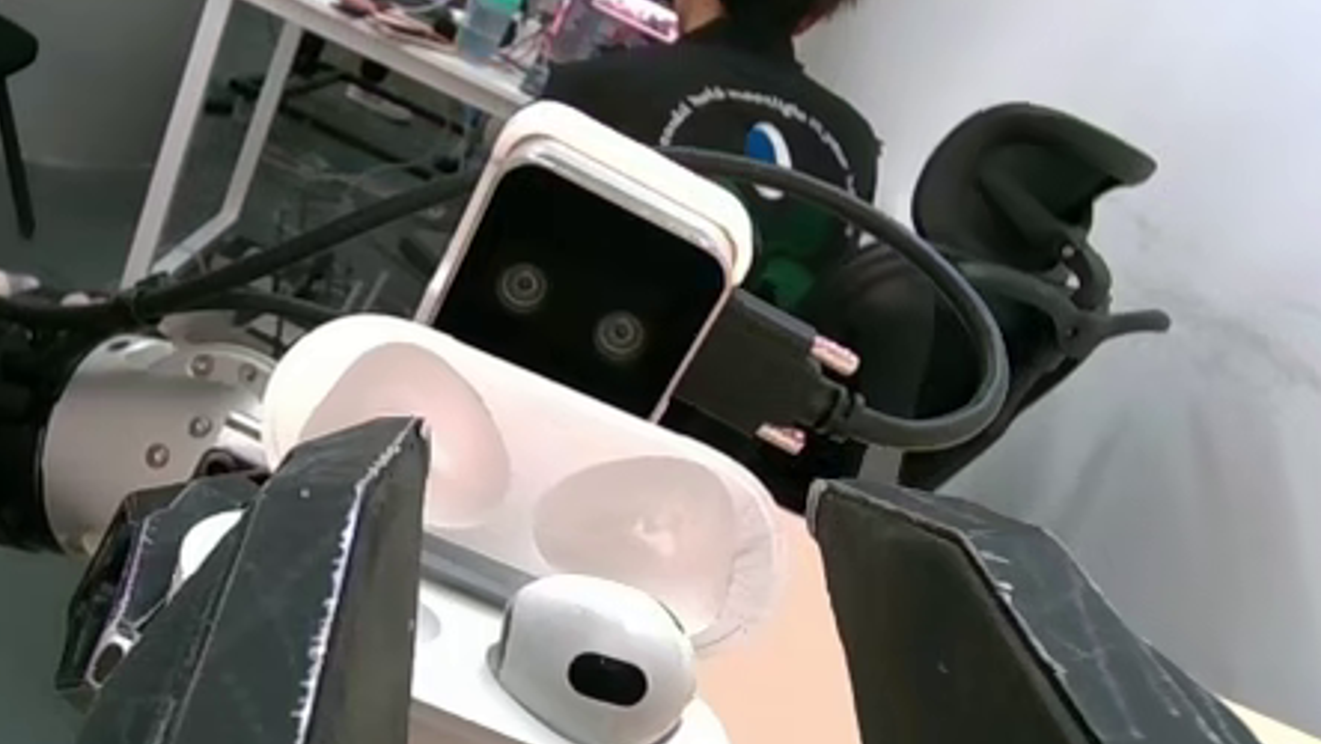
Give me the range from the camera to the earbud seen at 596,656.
4.4 inches.
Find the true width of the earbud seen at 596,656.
0.7 inches.
